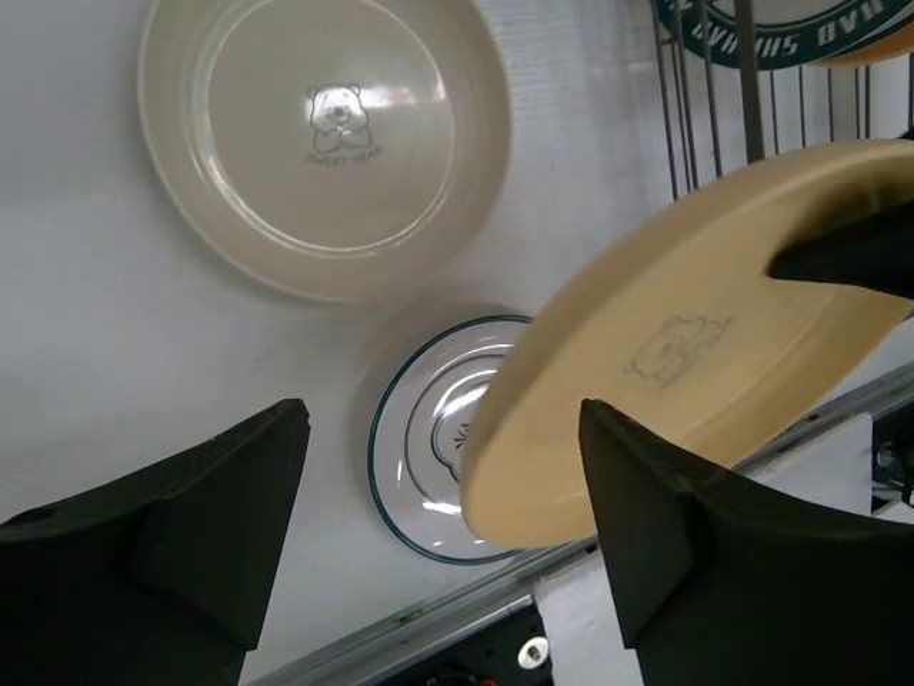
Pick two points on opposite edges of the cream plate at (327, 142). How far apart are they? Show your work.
Real size: about 19.1 cm
Opposite edges: (150, 150), (509, 150)
Size in the image = 509 - 150 = 359 px
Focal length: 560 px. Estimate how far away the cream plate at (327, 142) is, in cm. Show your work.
Depth = focal length * real size / size in the image = 560 * 19.1 / 359 = 29.8 cm
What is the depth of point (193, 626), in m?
0.09
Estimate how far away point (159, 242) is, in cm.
29.1
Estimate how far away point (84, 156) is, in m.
0.27
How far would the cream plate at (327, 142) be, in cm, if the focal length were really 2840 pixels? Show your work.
Depth = focal length * real size / size in the image = 2840 * 19.1 / 359 = 151.1 cm
